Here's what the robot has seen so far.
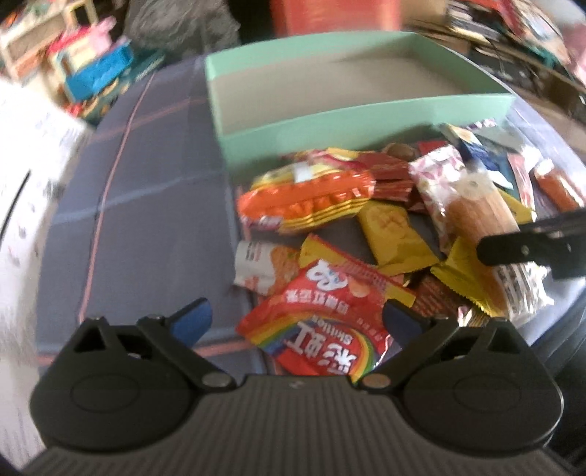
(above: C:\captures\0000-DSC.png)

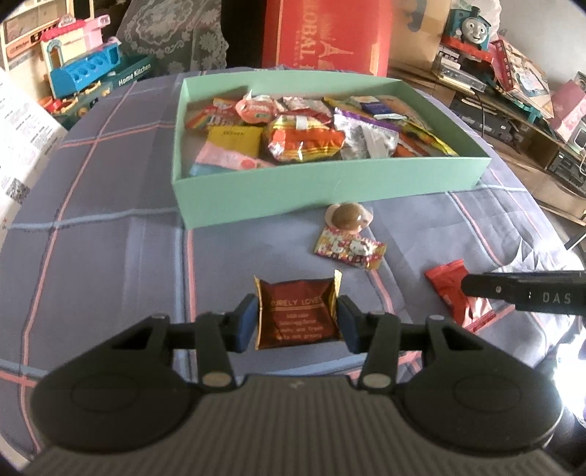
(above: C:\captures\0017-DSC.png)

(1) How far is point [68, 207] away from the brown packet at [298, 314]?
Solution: About 285 mm
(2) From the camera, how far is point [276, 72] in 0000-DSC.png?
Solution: About 367 mm
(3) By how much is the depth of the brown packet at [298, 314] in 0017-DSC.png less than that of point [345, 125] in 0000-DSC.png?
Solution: 95 mm
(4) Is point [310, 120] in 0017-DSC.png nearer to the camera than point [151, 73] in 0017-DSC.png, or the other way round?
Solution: Point [310, 120] in 0017-DSC.png
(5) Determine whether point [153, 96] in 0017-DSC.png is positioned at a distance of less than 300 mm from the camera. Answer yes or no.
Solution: No
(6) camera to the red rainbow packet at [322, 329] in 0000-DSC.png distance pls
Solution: About 141 mm
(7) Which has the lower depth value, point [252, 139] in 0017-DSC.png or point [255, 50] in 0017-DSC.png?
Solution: Point [252, 139] in 0017-DSC.png
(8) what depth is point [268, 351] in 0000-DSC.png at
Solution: About 143 mm
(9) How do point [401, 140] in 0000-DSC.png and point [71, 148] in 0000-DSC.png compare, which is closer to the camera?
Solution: Point [401, 140] in 0000-DSC.png
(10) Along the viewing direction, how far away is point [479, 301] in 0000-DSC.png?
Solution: About 156 mm
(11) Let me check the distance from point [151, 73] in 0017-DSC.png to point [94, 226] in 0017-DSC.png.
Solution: About 907 mm
